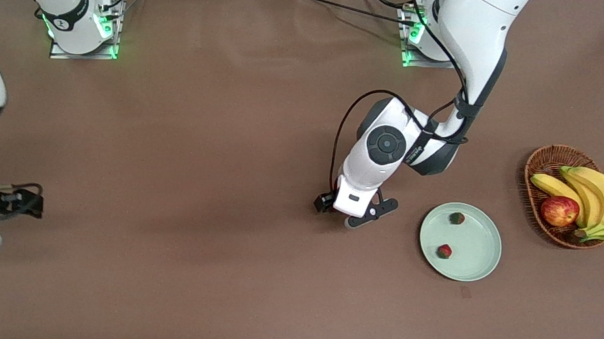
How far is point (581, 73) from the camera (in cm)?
124.0
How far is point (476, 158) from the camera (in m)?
1.150
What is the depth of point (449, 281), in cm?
104.3
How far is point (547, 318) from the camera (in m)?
1.023
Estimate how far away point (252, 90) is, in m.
1.212
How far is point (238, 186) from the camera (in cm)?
112.8
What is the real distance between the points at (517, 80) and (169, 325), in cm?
115.5
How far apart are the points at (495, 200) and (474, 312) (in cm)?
30.0
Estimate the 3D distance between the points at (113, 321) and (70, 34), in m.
0.781
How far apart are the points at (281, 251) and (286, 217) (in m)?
0.090
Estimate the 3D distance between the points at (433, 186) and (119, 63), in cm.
93.6
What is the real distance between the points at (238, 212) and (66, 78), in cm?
63.7
